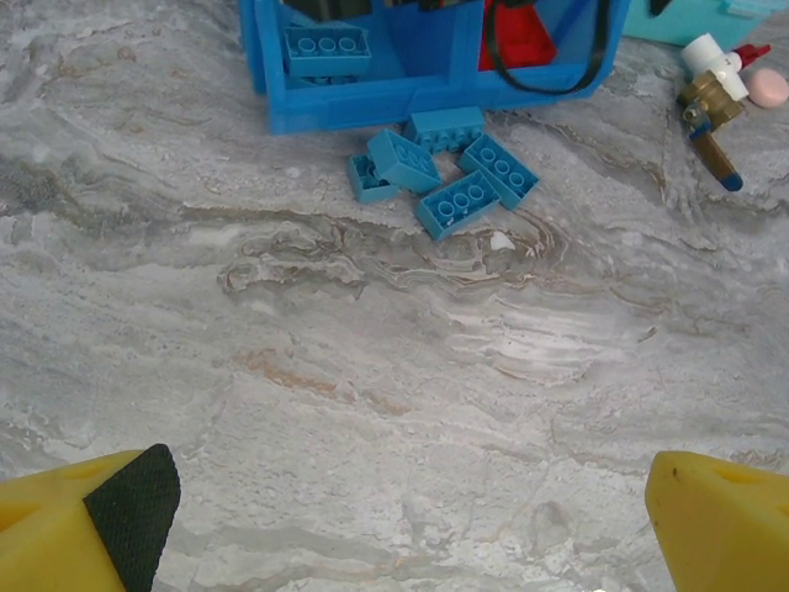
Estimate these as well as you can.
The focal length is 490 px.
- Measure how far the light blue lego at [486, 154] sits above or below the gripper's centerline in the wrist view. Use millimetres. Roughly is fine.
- up: 3 mm
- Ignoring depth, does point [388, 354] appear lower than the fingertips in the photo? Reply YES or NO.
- NO
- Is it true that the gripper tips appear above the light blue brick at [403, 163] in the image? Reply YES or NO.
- NO
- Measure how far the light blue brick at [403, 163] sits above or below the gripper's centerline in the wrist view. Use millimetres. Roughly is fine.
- up: 6 mm
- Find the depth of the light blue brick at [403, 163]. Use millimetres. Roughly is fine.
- 359 mm
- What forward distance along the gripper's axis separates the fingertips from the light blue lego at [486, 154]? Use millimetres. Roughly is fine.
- 357 mm
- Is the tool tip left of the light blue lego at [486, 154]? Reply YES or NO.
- YES
